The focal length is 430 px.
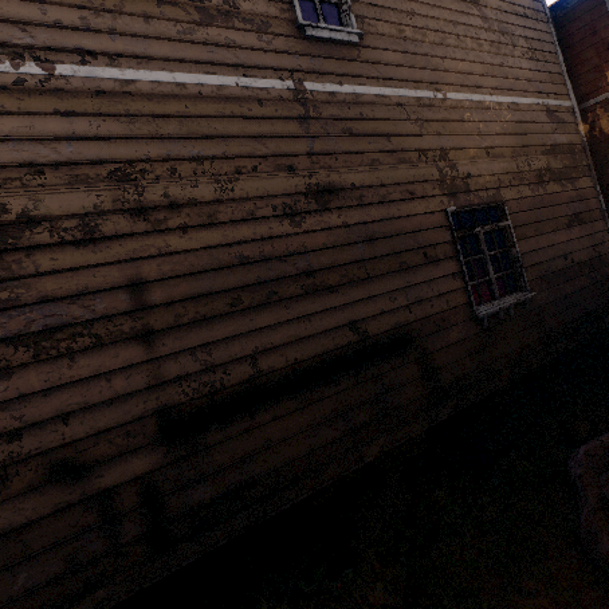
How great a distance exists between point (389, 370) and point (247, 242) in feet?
7.24

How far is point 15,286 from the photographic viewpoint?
3.05 meters

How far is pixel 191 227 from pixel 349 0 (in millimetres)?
3864

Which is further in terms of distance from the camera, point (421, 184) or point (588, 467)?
point (421, 184)

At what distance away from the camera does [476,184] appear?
6.37m

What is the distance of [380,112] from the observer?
541 cm

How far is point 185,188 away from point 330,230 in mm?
1685

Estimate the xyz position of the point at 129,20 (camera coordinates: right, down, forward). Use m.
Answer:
(-1.63, -2.65, 3.68)

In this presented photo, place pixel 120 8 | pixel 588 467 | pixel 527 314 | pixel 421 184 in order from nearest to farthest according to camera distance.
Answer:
pixel 120 8
pixel 588 467
pixel 421 184
pixel 527 314

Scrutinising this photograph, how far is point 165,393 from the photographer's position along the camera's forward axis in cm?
360

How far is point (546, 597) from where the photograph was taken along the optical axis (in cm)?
367

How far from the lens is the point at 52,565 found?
3.06 metres

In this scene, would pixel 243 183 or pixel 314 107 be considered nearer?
pixel 243 183

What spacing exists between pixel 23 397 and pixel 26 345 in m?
0.37

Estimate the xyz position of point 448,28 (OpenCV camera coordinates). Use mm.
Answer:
(2223, -4294, 6461)

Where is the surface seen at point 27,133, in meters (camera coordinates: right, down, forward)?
(-2.19, -1.35, 3.15)

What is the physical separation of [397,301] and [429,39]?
4.06 metres

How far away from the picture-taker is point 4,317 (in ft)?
9.83

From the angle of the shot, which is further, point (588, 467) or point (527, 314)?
point (527, 314)

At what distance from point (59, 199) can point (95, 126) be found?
73 cm

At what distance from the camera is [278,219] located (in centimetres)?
439

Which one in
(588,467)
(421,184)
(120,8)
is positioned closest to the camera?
(120,8)

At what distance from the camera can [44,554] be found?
305cm
